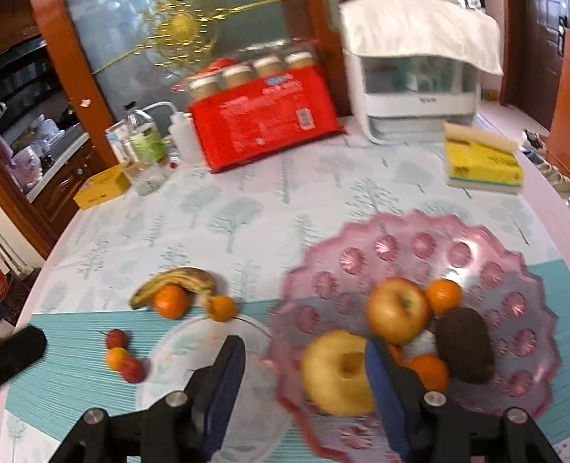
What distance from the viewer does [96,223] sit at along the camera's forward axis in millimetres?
617

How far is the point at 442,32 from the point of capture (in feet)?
1.173

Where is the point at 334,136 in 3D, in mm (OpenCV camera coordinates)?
(105, -207, 608)

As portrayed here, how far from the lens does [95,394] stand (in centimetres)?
29.8

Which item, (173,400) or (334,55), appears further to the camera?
(334,55)

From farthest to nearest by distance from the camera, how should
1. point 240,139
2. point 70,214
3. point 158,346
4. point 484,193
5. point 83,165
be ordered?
point 83,165
point 70,214
point 240,139
point 484,193
point 158,346

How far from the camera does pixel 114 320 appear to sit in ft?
1.261

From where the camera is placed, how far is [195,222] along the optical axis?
19.79 inches

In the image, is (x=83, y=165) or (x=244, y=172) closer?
(x=244, y=172)

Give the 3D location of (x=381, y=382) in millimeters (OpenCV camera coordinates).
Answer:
(33, 52, 88)

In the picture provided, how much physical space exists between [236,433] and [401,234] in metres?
0.279

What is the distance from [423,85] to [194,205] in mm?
485

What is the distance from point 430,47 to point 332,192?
0.308m

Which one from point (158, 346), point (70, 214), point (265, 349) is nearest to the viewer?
point (265, 349)

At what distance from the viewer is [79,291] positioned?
457 mm

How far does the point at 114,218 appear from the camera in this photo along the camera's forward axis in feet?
1.975

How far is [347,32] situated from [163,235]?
46.8 centimetres

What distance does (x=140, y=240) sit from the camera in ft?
1.673

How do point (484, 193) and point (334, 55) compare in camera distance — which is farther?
point (334, 55)

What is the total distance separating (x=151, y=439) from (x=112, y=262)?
1.718 ft

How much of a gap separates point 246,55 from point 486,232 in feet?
2.115

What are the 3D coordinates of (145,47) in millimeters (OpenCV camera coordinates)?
(-367, -488, 591)

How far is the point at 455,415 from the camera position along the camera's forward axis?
0.194ft
